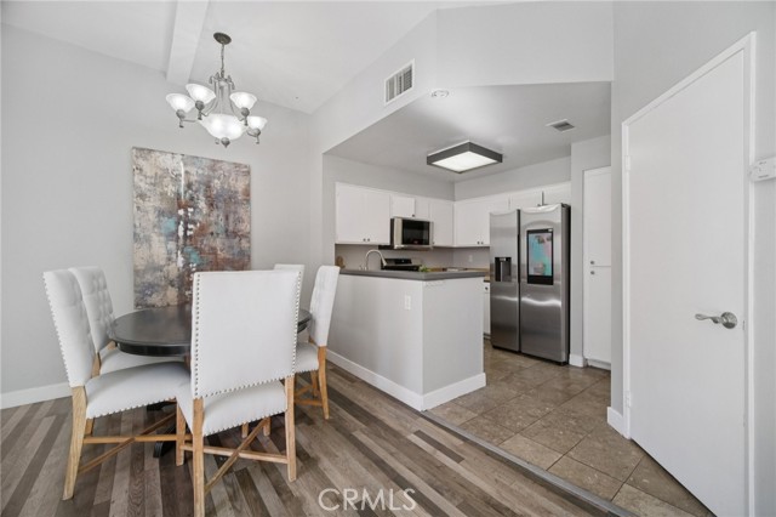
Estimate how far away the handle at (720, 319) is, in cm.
135.6
